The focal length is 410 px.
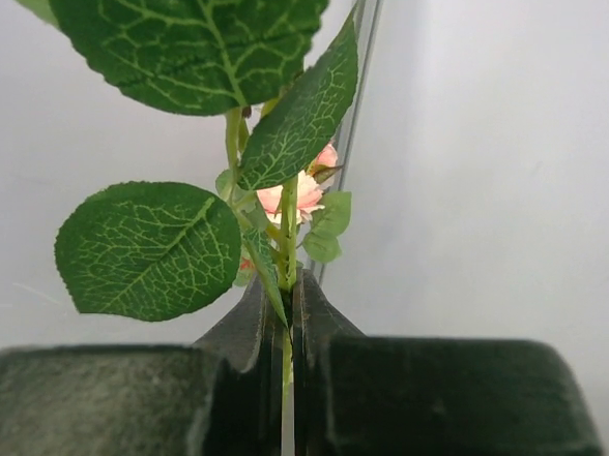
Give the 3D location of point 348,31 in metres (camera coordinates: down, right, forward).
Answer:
(-0.047, 0.011, 0.097)

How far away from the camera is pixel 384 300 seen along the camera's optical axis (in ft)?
2.39

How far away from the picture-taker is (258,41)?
62 mm

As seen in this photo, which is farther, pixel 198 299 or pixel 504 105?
pixel 504 105

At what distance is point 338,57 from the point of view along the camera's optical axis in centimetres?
9.7

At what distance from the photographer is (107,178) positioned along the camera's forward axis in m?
0.36

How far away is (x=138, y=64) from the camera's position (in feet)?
0.20

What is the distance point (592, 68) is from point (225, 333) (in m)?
0.50

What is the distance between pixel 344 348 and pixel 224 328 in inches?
2.35

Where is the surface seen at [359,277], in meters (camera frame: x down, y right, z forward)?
(0.091, 0.101, 0.745)

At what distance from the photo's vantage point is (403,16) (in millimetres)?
519

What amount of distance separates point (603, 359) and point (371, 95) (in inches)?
18.39

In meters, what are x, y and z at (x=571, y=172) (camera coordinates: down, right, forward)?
(-0.064, 0.307, 0.471)

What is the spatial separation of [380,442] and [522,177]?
0.55 metres

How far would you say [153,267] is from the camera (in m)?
0.08

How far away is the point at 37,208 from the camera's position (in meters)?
0.33

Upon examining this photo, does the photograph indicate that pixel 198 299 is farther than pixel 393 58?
No

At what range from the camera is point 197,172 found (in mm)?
443

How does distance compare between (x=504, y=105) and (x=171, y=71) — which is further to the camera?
(x=504, y=105)

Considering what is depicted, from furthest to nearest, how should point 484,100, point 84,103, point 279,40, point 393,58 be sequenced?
point 393,58 > point 484,100 > point 84,103 > point 279,40

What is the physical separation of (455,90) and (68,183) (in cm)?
45.0

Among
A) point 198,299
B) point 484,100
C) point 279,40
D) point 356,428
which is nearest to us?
point 356,428
